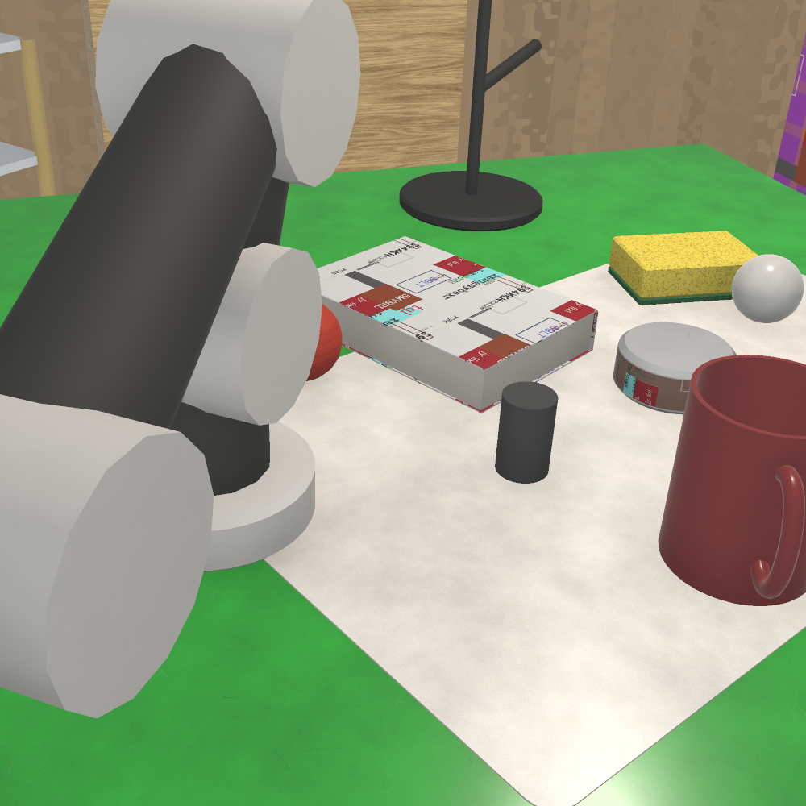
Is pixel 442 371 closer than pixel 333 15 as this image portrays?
No

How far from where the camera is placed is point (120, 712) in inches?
19.39

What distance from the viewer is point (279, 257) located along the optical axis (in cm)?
52.4

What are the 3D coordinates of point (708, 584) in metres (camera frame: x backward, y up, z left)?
(-0.575, -0.100, -0.168)

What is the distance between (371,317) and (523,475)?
0.625 ft

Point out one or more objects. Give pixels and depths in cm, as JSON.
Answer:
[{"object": "mug", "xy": [741, 483], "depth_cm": 53.8}, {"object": "can", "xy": [664, 363], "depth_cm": 73.7}]

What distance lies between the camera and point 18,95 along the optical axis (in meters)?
2.967

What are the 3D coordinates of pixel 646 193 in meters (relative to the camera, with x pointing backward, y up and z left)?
(-1.155, 0.231, -0.267)

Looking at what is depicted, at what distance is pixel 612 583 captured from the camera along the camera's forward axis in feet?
1.918

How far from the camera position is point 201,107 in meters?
0.467

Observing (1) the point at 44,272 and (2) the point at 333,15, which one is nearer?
(1) the point at 44,272

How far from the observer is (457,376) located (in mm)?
742

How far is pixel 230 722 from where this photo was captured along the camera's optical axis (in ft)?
1.608

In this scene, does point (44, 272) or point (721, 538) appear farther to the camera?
point (721, 538)

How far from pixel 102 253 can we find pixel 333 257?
577 millimetres

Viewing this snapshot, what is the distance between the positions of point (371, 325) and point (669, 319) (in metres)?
0.264

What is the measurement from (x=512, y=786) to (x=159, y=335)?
0.818 feet

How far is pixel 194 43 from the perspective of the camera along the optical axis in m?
0.500
